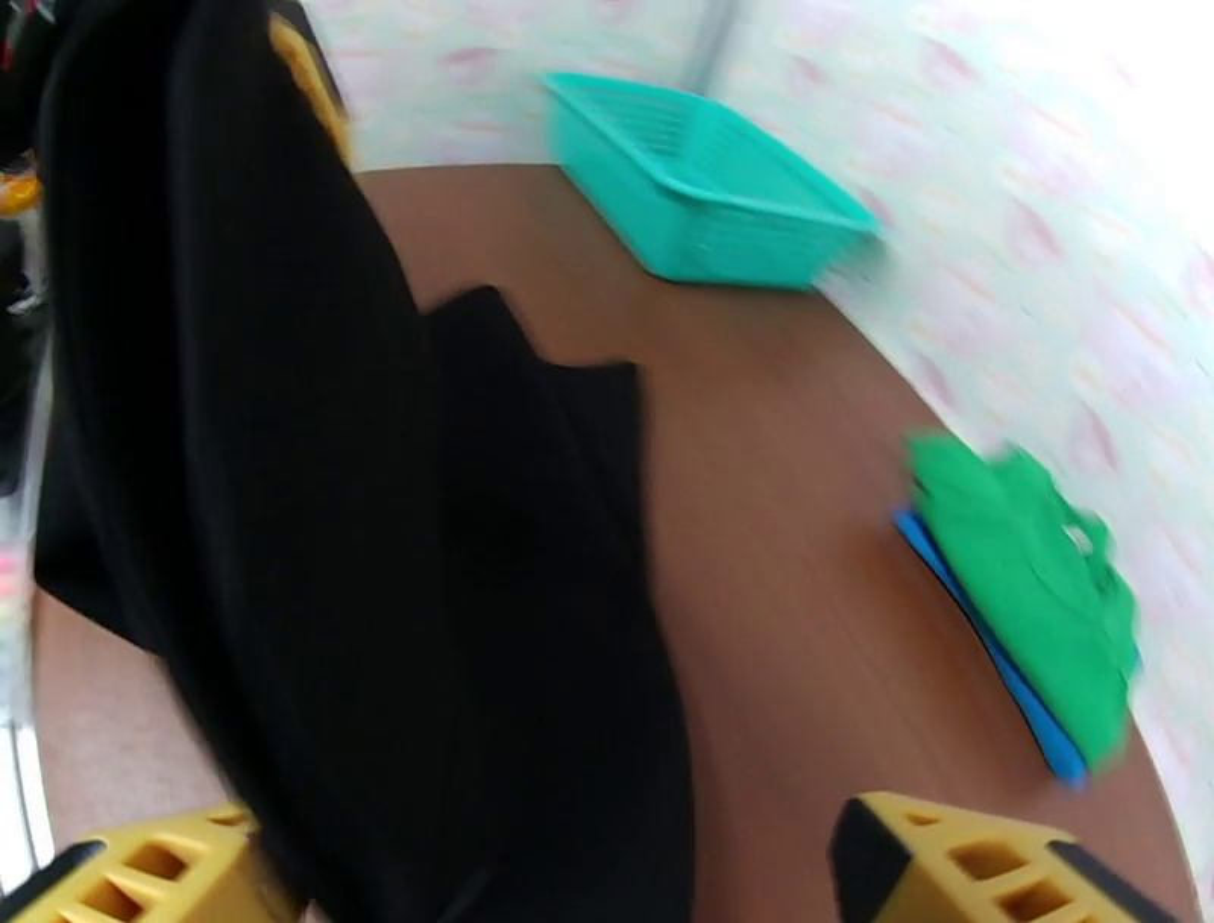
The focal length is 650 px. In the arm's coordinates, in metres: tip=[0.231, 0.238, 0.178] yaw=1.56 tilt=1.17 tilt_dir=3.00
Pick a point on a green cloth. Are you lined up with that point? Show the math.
Green cloth: pixel (1026, 553)
Spot straight below the gripper: (476, 885)
Offset right in the image: about 0.317 m
Offset up in the image: about 0.167 m
Image right, in the arm's axes = (cos(yaw), sin(yaw)) = (cos(1.56), sin(1.56)) = (0.011, 1.000)
Image up, in the arm's axes = (-sin(yaw), cos(yaw)) = (-1.000, 0.011)
Move = offset right * image right + offset up * image up = 0.317 * (0.011, 1.000) + 0.167 * (-1.000, 0.011) = (-0.164, 0.319) m
New position = tip + move = (0.231, 0.238) + (-0.164, 0.319) = (0.067, 0.557) m
Distance to move = sqrt((-0.164)^2 + 0.319^2) = 0.359 m
Lined up (within 0.02 m)? 0.359 >= 0.02, so no
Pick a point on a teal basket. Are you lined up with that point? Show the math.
Teal basket: pixel (706, 196)
Spot straight below the gripper: (476, 885)
Offset right in the image: about 0.104 m
Offset up in the image: about 0.421 m
Image right, in the arm's axes = (cos(yaw), sin(yaw)) = (cos(1.56), sin(1.56)) = (0.011, 1.000)
Image up, in the arm's axes = (-sin(yaw), cos(yaw)) = (-1.000, 0.011)
Move = offset right * image right + offset up * image up = 0.104 * (0.011, 1.000) + 0.421 * (-1.000, 0.011) = (-0.420, 0.109) m
New position = tip + move = (0.231, 0.238) + (-0.420, 0.109) = (-0.189, 0.347) m
Distance to move = sqrt((-0.420)^2 + 0.109^2) = 0.434 m
Lined up (within 0.02 m)? 0.434 >= 0.02, so no
